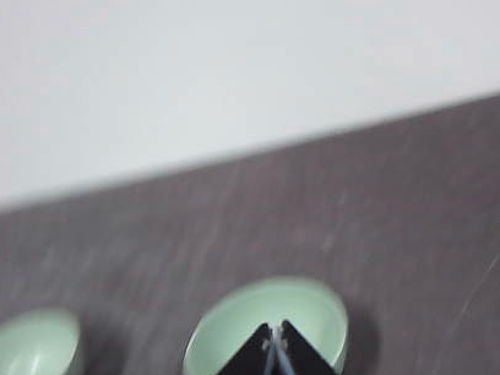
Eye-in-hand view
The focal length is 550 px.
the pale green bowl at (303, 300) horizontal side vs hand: Right.
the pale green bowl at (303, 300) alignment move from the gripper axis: 0.024 m to the right, 0.146 m down.
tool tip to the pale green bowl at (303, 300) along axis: 0.288 m.
